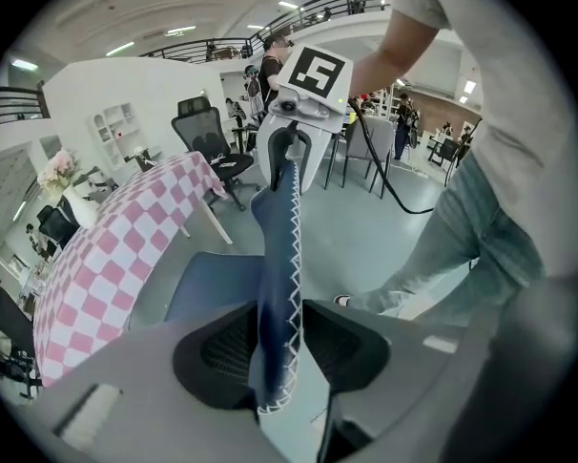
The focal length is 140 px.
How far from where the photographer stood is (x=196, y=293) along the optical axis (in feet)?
1.501

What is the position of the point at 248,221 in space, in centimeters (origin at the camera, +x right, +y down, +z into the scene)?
(-38.4, -9.2, 132.4)

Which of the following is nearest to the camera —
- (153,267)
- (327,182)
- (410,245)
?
(153,267)

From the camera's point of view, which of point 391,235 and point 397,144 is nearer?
point 391,235

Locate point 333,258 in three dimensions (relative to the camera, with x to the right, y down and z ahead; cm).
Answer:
(33.0, 19.8, 103.6)

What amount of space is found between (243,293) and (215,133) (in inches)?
64.09

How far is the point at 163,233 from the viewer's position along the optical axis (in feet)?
1.594

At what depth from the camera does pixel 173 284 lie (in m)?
0.905

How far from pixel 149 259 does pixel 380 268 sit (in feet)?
4.421

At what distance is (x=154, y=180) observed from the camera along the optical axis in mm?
444

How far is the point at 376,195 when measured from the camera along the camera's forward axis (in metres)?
1.533

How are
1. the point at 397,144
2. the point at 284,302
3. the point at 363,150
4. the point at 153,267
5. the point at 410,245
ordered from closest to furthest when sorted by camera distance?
the point at 284,302 → the point at 153,267 → the point at 410,245 → the point at 363,150 → the point at 397,144

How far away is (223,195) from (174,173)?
14.12 inches

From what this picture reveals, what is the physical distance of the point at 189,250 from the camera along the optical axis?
3.672 feet

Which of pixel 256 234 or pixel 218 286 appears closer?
pixel 218 286

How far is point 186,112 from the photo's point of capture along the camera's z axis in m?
0.961

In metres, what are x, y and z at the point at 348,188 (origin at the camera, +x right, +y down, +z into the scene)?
(0.714, -0.512, 1.622)

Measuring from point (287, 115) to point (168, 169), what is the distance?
0.670 meters

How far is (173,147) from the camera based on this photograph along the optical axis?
2367mm

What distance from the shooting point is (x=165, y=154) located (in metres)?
2.311

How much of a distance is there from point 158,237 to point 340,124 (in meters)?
0.698

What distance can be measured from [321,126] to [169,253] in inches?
60.95

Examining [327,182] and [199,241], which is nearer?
[199,241]
